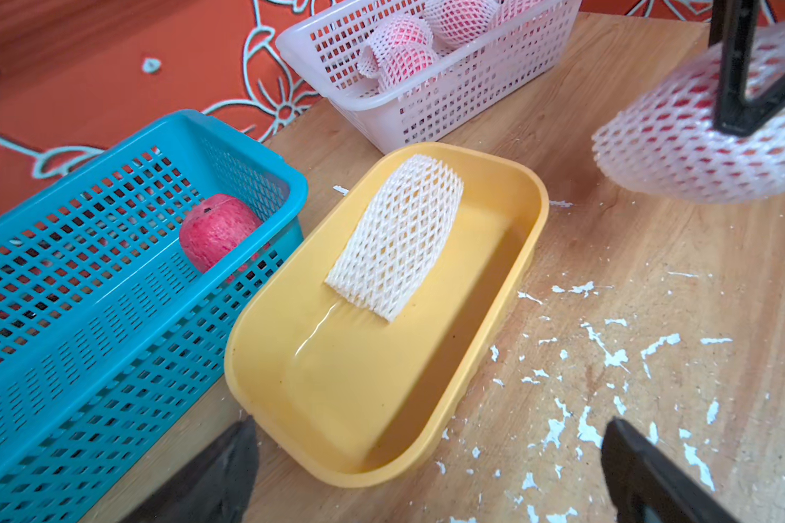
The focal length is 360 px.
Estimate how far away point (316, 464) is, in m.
0.186
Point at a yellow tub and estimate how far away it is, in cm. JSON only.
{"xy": [348, 384], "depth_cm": 27.2}
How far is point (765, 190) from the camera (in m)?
0.173
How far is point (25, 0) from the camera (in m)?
0.334
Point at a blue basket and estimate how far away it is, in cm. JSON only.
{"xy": [74, 324], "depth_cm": 36.5}
